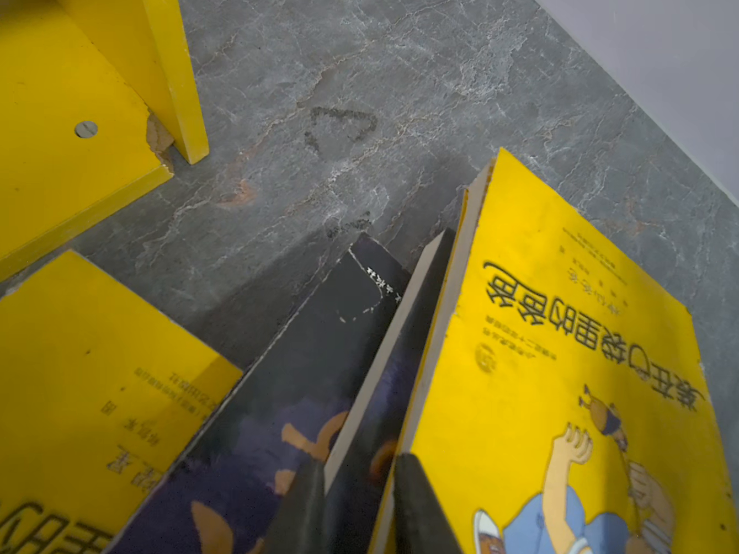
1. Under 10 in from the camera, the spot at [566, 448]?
Yep.
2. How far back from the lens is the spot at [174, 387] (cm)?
12.2 cm.
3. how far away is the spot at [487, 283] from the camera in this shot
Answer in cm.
14.5 cm.
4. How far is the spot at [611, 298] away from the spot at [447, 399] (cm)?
11.8 cm.
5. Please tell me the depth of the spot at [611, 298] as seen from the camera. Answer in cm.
18.5 cm.
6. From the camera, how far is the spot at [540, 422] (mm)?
132 mm.
